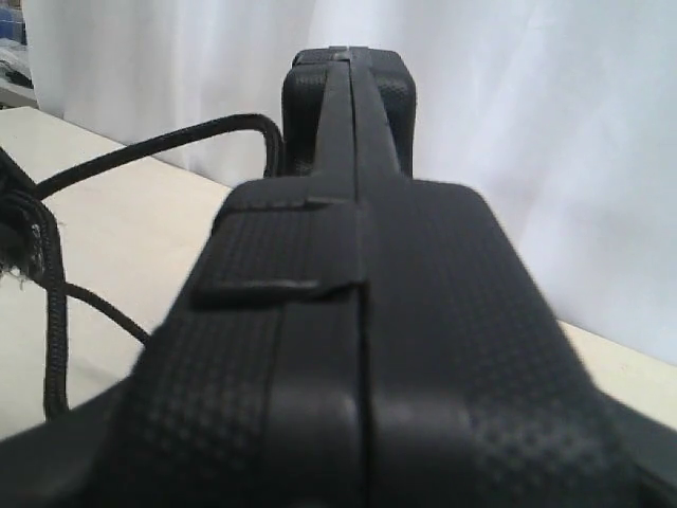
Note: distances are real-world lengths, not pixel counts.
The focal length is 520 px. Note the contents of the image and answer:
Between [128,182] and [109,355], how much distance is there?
28.7 cm

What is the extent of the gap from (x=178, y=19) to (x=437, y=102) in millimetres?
295

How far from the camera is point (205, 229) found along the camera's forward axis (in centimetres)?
52.9

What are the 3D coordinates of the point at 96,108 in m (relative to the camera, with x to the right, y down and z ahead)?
(-0.303, -0.156, 0.662)

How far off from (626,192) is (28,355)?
0.477 m

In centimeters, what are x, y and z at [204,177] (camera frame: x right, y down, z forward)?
(-16.2, -6.7, 64.0)

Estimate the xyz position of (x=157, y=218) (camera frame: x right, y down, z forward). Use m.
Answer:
(-0.181, -0.014, 0.527)

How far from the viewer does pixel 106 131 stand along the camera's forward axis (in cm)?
67.1

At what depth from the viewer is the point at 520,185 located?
49.1cm

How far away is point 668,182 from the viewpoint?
1.448ft

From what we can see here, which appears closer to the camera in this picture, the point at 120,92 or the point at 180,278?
the point at 180,278

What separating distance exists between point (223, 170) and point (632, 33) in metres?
0.431

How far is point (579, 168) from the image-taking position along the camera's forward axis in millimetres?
465

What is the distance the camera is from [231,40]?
1.808 feet

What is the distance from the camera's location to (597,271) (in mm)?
492

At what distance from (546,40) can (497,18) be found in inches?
1.76

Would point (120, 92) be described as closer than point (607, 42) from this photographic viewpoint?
No

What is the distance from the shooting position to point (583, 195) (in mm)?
472

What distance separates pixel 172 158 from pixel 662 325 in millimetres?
559

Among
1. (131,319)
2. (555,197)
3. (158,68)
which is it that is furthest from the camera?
(158,68)

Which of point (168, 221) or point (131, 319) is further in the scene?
point (168, 221)

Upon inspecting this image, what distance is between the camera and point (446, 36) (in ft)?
1.538

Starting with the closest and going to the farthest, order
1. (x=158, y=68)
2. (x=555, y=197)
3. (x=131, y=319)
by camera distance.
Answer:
(x=131, y=319) → (x=555, y=197) → (x=158, y=68)
